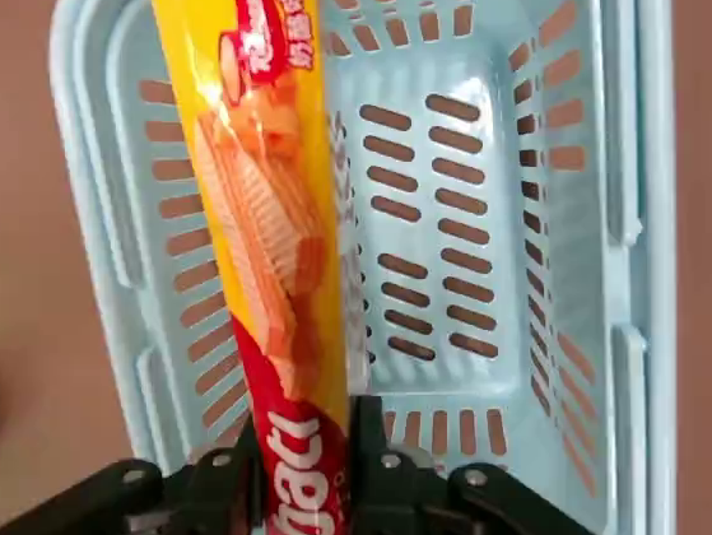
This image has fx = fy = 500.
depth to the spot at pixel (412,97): 34.6 centimetres
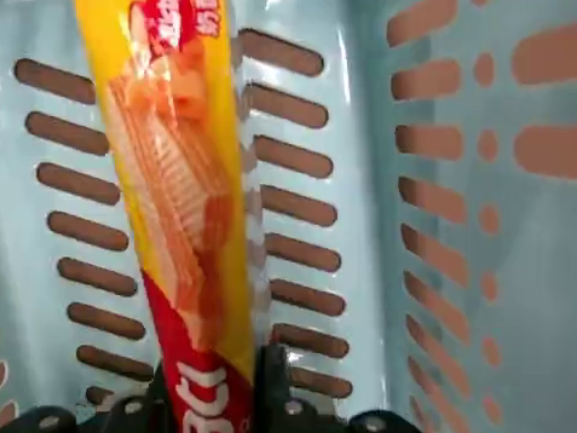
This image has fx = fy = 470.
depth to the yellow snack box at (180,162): 8.1 centimetres
